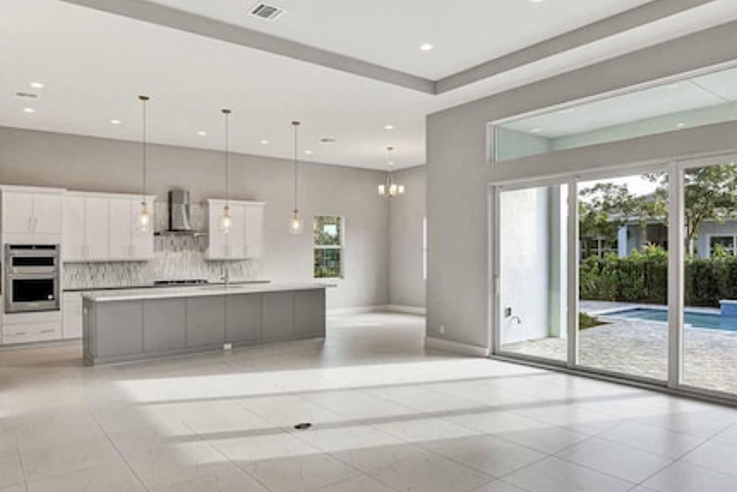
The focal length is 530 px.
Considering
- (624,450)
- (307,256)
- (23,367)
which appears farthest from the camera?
(307,256)

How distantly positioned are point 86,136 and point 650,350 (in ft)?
28.6

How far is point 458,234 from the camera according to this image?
7.26 meters

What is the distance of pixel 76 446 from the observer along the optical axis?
3.72 meters

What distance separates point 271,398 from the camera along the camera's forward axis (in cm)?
494

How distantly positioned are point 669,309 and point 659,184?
1239 mm

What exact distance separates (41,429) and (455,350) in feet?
16.0

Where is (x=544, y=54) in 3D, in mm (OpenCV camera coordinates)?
(1796, -1961, 5497)

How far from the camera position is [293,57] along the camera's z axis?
17.8 feet

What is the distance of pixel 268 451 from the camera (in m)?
3.62

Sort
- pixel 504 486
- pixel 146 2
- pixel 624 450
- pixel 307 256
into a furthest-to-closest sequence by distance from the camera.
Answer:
pixel 307 256
pixel 146 2
pixel 624 450
pixel 504 486

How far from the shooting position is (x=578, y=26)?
514 cm

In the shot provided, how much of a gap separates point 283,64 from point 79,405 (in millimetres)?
3817

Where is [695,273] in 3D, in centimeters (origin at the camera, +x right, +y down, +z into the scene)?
(307, 26, 503)

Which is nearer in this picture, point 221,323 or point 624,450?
point 624,450

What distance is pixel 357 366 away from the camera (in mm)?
6398

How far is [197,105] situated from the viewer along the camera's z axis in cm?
713

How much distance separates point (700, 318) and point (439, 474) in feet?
10.7

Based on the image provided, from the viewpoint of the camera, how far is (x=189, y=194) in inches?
376

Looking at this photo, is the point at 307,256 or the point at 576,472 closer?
the point at 576,472

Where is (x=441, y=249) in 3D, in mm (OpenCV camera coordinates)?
(1023, 54, 7515)

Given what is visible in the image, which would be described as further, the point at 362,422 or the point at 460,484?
the point at 362,422

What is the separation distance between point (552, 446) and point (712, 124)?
3306mm
